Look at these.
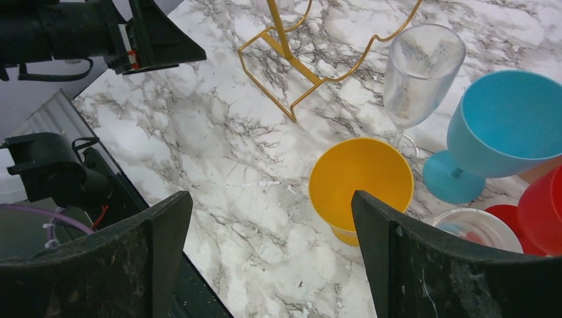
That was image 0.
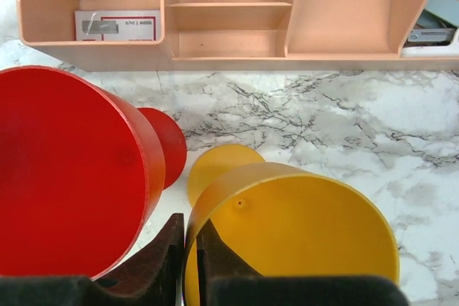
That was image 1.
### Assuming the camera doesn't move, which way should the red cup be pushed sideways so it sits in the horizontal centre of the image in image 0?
Left.

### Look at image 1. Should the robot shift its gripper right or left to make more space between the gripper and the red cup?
Right.

